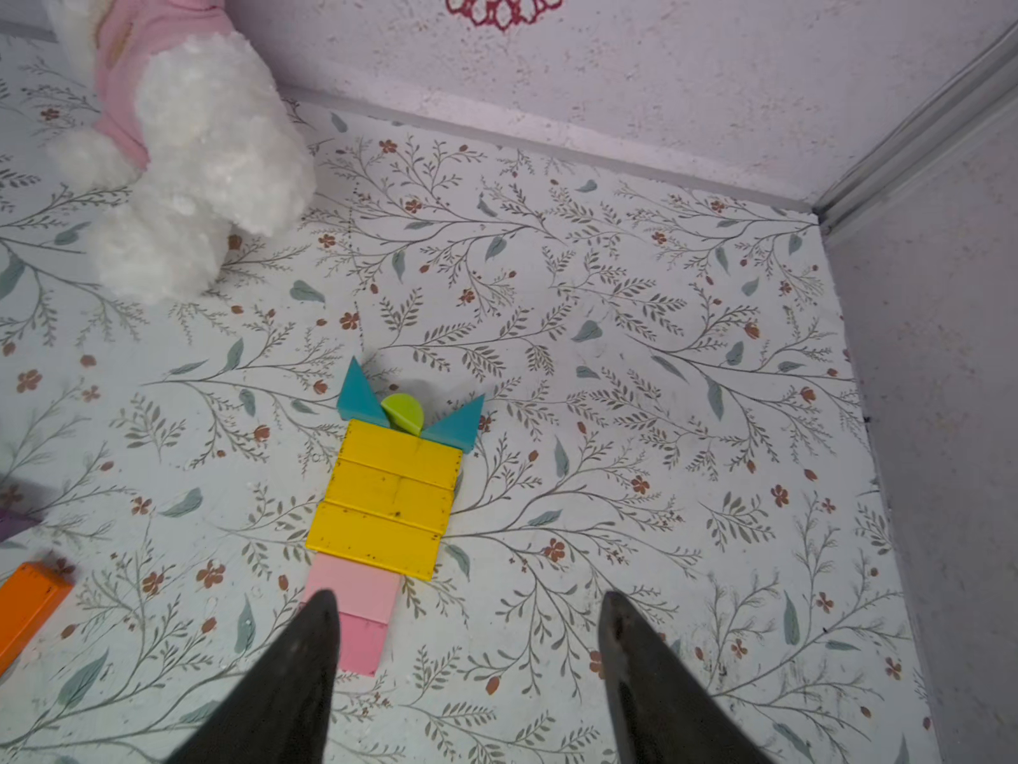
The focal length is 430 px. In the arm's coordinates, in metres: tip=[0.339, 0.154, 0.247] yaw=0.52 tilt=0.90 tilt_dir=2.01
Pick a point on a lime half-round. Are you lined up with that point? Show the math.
Lime half-round: pixel (404, 409)
Spot straight below the gripper: (438, 595)
Error right in the image ≈ -0.031 m
Error up in the image ≈ 0.119 m
Image right, in the arm's axes = (cos(yaw), sin(yaw)) = (cos(0.52), sin(0.52)) = (0.868, 0.497)
Image up, in the arm's axes = (-sin(yaw), cos(yaw)) = (-0.497, 0.868)
Move = error right * image right + error up * image up = -0.031 * (0.868, 0.497) + 0.119 * (-0.497, 0.868) = (-0.086, 0.088) m
Target = tip + move = (0.339, 0.154) + (-0.086, 0.088) = (0.253, 0.242) m
Distance to move = sqrt((-0.086)^2 + 0.088^2) = 0.123 m
Lined up (within 0.02 m)? 0.123 >= 0.02, so no
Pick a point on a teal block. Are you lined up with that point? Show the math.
Teal block: pixel (455, 431)
Spot straight below the gripper: (438, 595)
Error right in the image ≈ 0.008 m
Error up in the image ≈ 0.105 m
Image right, in the arm's axes = (cos(yaw), sin(yaw)) = (cos(0.52), sin(0.52)) = (0.868, 0.497)
Image up, in the arm's axes = (-sin(yaw), cos(yaw)) = (-0.497, 0.868)
Move = error right * image right + error up * image up = 0.008 * (0.868, 0.497) + 0.105 * (-0.497, 0.868) = (-0.045, 0.095) m
Target = tip + move = (0.339, 0.154) + (-0.045, 0.095) = (0.294, 0.249) m
Distance to move = sqrt((-0.045)^2 + 0.095^2) = 0.105 m
Lined up (within 0.02 m)? 0.105 >= 0.02, so no
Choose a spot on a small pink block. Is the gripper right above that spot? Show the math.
Small pink block: pixel (361, 643)
Spot straight below the gripper: (438, 595)
Error right in the image ≈ -0.049 m
Error up in the image ≈ -0.026 m
Image right, in the arm's axes = (cos(yaw), sin(yaw)) = (cos(0.52), sin(0.52)) = (0.868, 0.497)
Image up, in the arm's axes = (-sin(yaw), cos(yaw)) = (-0.497, 0.868)
Move = error right * image right + error up * image up = -0.049 * (0.868, 0.497) + (-0.026) * (-0.497, 0.868) = (-0.030, -0.047) m
Target = tip + move = (0.339, 0.154) + (-0.030, -0.047) = (0.309, 0.107) m
Distance to move = sqrt((-0.030)^2 + (-0.047)^2) = 0.056 m
Lined up (within 0.02 m)? 0.056 >= 0.02, so no
